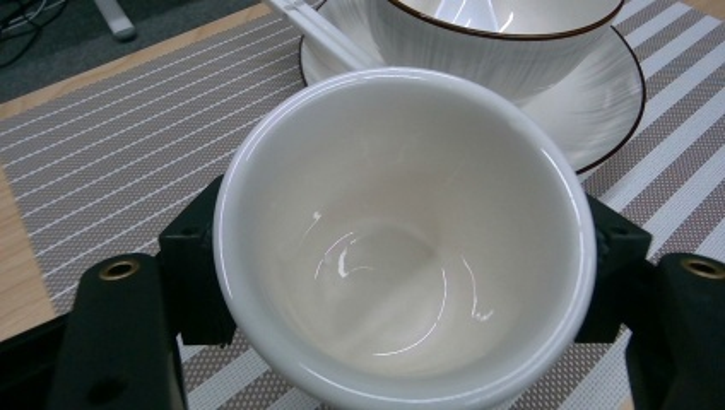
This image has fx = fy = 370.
If I'm looking through this camera, how far away is the small white ceramic cup located at (402,240), in centimetres? Just the number. -> 10.9
If I'm looking through this camera, how far away is the surface at (259,234), in centimetres? Just the number. -> 8.4
If I'm looking through this camera, how far away is the surface at (630,316), in centimetres? Just the number. -> 7.7
If I'm looking through this camera, how far away is the surface at (204,149), in centimetres? Just the number. -> 20.3
If I'm looking through this camera, how far away is the surface at (442,192), in centimetres? Just the number. -> 10.1
